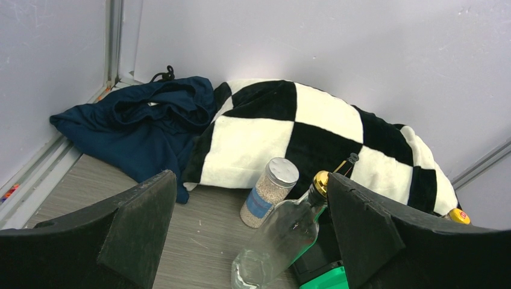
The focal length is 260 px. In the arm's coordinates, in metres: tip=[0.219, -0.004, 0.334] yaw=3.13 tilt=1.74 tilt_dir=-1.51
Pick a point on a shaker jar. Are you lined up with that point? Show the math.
Shaker jar: pixel (277, 180)
Where the gripper would land, going straight down: below the image
Offset right in the image ≈ 0.112 m
Offset up in the image ≈ 0.187 m
Image right, in the arm's axes = (cos(yaw), sin(yaw)) = (cos(3.13), sin(3.13)) = (-1.000, 0.012)
Image up, in the arm's axes = (-sin(yaw), cos(yaw)) = (-0.012, -1.000)
Move = offset right × image right + offset up × image up = 0.112 × (-1.000, 0.012) + 0.187 × (-0.012, -1.000) = (-0.114, -0.186) m
Target = tip + move = (0.219, -0.004) + (-0.114, -0.186) = (0.105, -0.190) m
Length of the move = √((-0.114)² + (-0.186)²) = 0.218 m
Lined up (within 0.02 m)? 0.218 ≥ 0.02, so no
